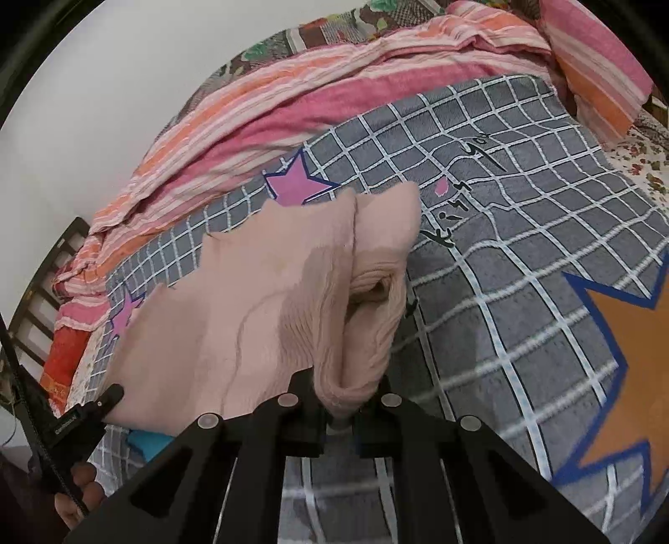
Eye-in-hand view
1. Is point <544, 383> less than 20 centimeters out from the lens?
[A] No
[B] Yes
B
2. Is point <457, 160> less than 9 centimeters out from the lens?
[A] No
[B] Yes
A
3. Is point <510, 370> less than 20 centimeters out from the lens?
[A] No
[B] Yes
B
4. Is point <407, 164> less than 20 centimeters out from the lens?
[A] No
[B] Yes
A
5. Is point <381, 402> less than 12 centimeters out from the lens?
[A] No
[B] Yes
B
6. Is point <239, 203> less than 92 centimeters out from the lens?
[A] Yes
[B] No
A
